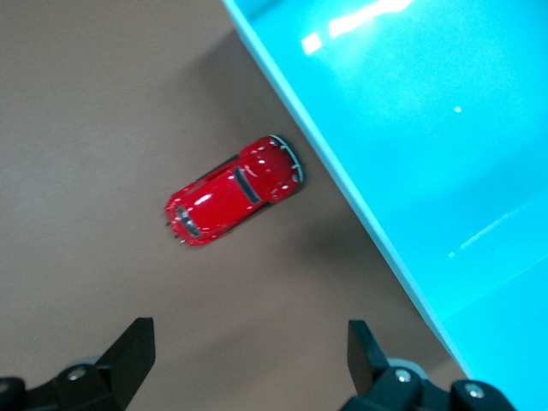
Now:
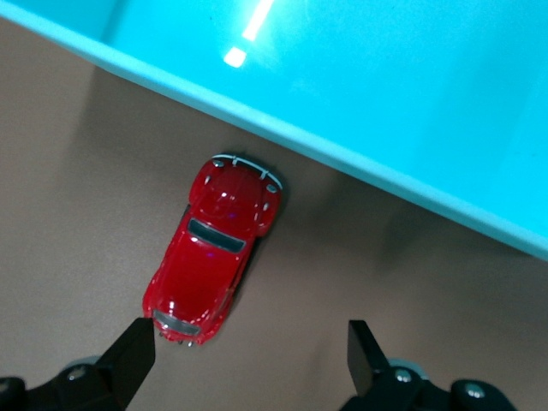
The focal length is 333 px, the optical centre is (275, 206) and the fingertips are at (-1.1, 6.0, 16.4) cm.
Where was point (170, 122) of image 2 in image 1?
[258, 95]
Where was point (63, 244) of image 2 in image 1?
[141, 129]
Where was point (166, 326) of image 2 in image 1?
[179, 219]
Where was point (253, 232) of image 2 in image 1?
[268, 198]
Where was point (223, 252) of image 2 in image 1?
[245, 198]
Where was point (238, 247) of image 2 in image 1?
[255, 201]
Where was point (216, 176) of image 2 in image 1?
[267, 150]
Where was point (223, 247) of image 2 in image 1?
[246, 195]
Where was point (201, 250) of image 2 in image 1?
[232, 188]
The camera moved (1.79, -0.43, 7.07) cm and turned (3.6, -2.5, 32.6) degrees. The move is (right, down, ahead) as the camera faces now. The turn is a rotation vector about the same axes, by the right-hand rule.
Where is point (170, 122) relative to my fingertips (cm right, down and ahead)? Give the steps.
Match in image 1: (258, 95)
Lens distortion: small
Without the rotation = (258, 95) rotated by (-3.6, 2.5, -32.6) degrees = (222, 139)
Disparity in x = 222 - 170 = 52 px
Pixels from centre = 222 - 275 = -53 px
Depth = (focal length * move right - pixels from centre * move ahead) / disparity = (333 * 1.79 - (-53) * 7.07) / 52 = (596.07 - (-374.71)) / 52 = 970.78 / 52 = 18.7 cm
Right of the camera = (x - centre x) * depth / focal length = (170 - 275) * 18.7 / 333 = -5.9 cm
Down from the camera = (y - centre y) * depth / focal length = (122 - 206) * 18.7 / 333 = -4.7 cm
Offset = (right, down, depth) - fingertips = (-5.9, -4.7, 18.7) - (-1.1, 6.0, 16.4) = (-4.8, -10.7, 2.3) cm
Between the fingers? no
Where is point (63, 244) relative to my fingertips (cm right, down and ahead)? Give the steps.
Match in image 1: (141, 129)
Lens distortion: small
Without the rotation = (141, 129) rotated by (-3.6, 2.5, -32.6) degrees = (143, 229)
Disparity in x = 143 - 63 = 80 px
Pixels from centre = 143 - 275 = -132 px
Depth = (focal length * move right - pixels from centre * move ahead) / disparity = (333 * 1.79 - (-132) * 7.07) / 80 = (596.07 - (-933.24)) / 80 = 1529.31 / 80 = 19.1 cm
Right of the camera = (x - centre x) * depth / focal length = (63 - 275) * 19.1 / 333 = -12.2 cm
Down from the camera = (y - centre y) * depth / focal length = (244 - 206) * 19.1 / 333 = 2.2 cm
Offset = (right, down, depth) - fingertips = (-12.2, 2.2, 19.1) - (-1.1, 6.0, 16.4) = (-11.1, -3.8, 2.7) cm
Between the fingers? no
